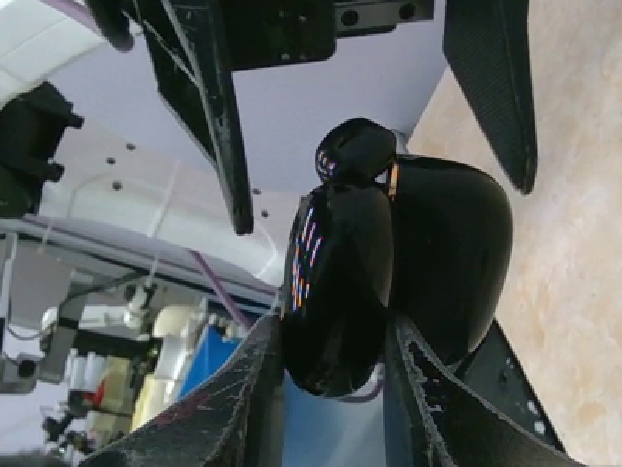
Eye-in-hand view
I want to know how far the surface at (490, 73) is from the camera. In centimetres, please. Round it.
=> Depth: 18 cm.
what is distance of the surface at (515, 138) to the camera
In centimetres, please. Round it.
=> The depth is 17 cm.
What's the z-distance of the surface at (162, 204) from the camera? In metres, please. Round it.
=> Estimated at 0.51 m.
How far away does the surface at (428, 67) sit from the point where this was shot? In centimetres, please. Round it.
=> The surface at (428, 67) sits about 81 cm away.
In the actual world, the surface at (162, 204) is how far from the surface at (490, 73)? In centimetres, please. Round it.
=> roughly 36 cm
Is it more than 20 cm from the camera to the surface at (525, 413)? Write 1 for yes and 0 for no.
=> 1
